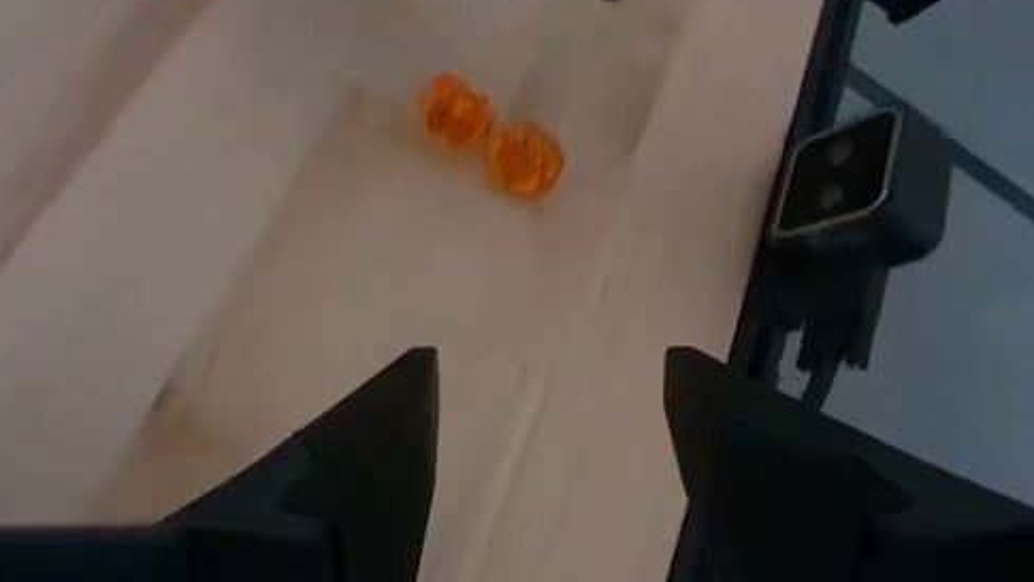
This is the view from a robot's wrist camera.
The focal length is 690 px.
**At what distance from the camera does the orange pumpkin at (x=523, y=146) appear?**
About 22.1 centimeters from the camera.

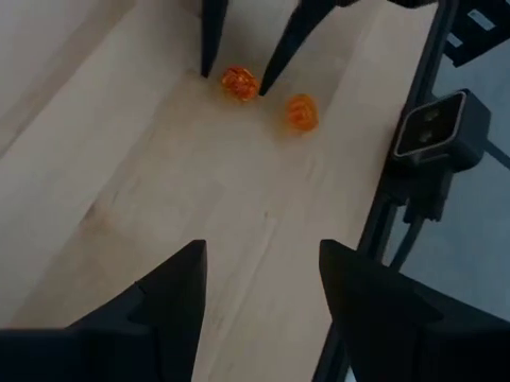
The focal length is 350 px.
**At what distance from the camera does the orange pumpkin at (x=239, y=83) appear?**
About 21.1 centimeters from the camera.

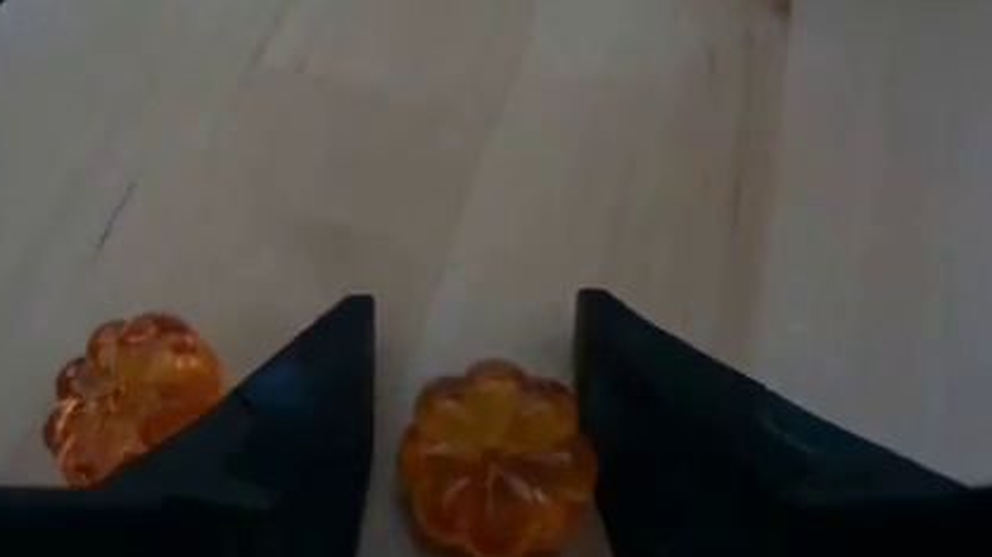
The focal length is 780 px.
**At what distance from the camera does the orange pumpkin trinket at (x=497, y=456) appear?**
About 9.2 centimeters from the camera.

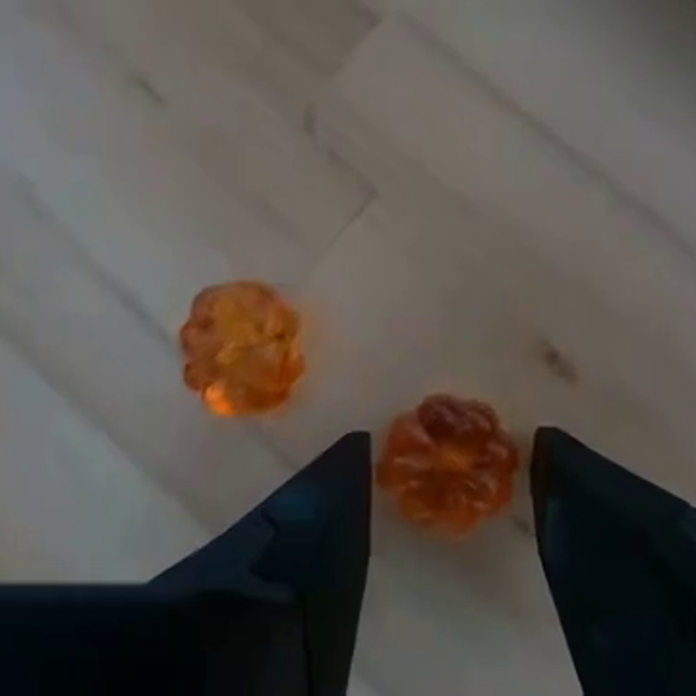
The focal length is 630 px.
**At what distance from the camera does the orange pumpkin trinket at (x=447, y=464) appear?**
About 10.5 centimeters from the camera.

